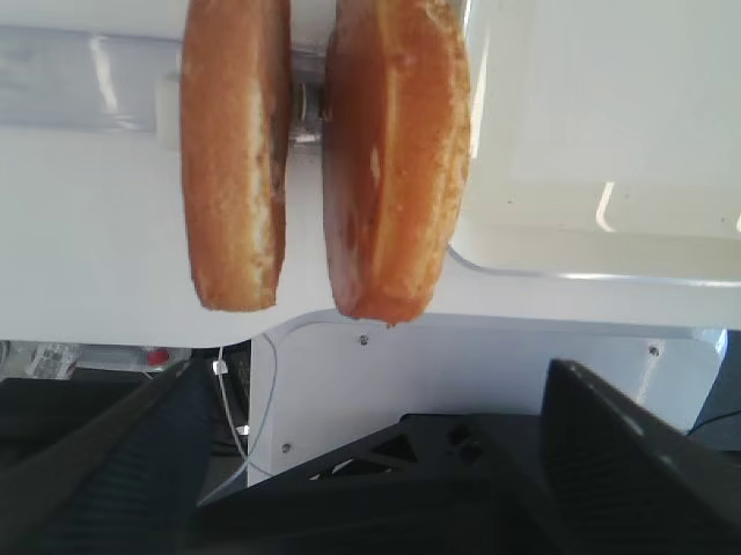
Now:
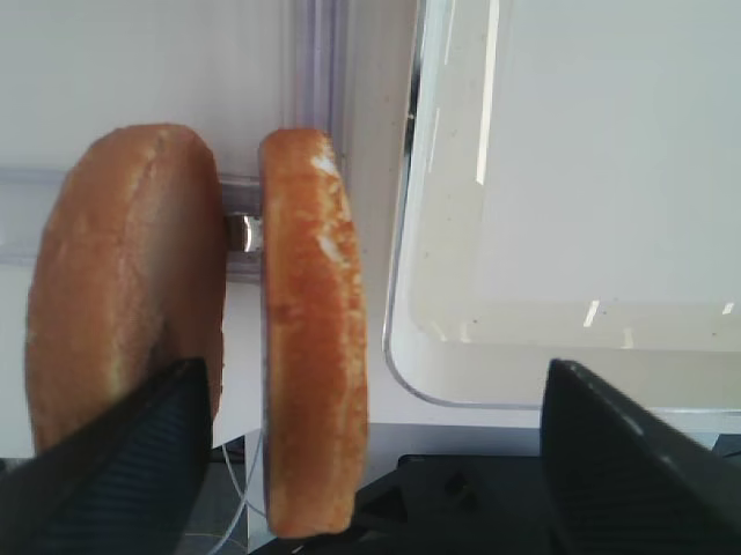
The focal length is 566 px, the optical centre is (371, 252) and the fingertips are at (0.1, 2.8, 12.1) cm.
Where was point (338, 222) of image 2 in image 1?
[436, 5]
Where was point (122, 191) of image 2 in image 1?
out of view
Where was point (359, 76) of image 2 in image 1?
out of view
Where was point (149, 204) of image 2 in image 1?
out of view
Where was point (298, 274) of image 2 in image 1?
[409, 32]
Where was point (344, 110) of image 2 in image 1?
out of view
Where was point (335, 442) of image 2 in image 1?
[441, 176]
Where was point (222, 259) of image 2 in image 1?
[286, 126]
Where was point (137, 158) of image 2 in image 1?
out of view
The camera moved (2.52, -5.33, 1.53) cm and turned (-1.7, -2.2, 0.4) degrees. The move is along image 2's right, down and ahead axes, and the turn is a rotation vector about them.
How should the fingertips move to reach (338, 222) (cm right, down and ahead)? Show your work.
Match in image 1: (436, 5)
Lens distortion: small
With the camera's turn undone = (436, 5) rotated by (1.7, 2.2, -0.4) degrees = (457, -17)
Disparity in y = -17 − 222 = -239 px
Pixels from centre = -17 − 252 = -269 px
Depth = (focal length × move down − pixels from centre × move ahead) / disparity = (566 × (-5.33) − (-269) × 1.53) / (-239) = (-3016.78 − (-411.57)) / (-239) = -2605.21 / (-239) = 10.9 cm
Right of the camera = (x − centre x) × depth / focal length = (338 − 371) × 10.9 / 566 = -0.6 cm
Down from the camera = (y − centre y) × depth / focal length = (222 − 252) × 10.9 / 566 = -0.6 cm
From the fingertips = (right, down, depth) − fingertips = (-0.6, -0.6, 10.9) − (0.1, 2.8, 12.1) = (-0.7, -3.4, -1.2) cm
Between the fingers? no
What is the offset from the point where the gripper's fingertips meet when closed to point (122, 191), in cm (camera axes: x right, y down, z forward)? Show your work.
Match in image 1: out of view, so can't triangulate
Depth ≈ 10.5 cm
Right of the camera = (x − centre x) × depth / focal length = (122 − 371) × 10.5 / 566 = -4.6 cm
Down from the camera = (y − centre y) × depth / focal length = (191 − 252) × 10.5 / 566 = -1.1 cm
From the fingertips = (right, down, depth) − fingertips = (-4.6, -1.1, 10.5) − (0.1, 2.8, 12.1) = (-4.7, -3.9, -1.6) cm
Between the fingers? no
